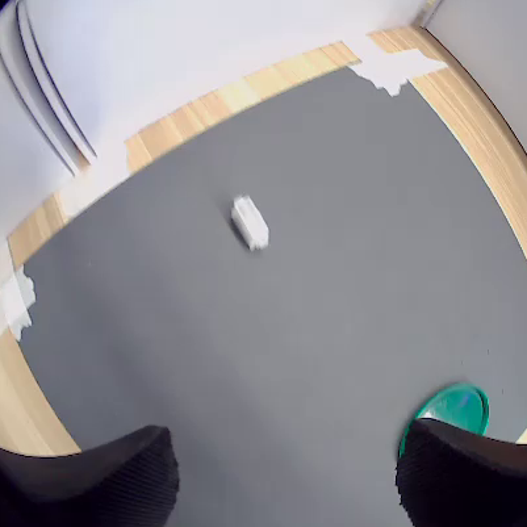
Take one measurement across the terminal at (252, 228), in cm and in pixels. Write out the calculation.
Physical size ≈ 3.3 cm
Opposite edges: (235, 197), (263, 248)
Apparent size = √((263 − 235)² + (248 − 197)²) = 58 px
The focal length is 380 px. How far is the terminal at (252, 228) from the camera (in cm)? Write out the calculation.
Depth = focal length × physical size ÷ apparent size = 380 × 3.3 ÷ 58 = 21.6 cm
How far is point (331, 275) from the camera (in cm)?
23.3
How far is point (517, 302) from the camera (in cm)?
25.1
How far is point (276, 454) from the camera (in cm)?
19.9
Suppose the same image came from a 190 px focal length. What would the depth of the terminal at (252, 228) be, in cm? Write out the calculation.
Depth = focal length × physical size ÷ apparent size = 190 × 3.3 ÷ 58 = 10.8 cm
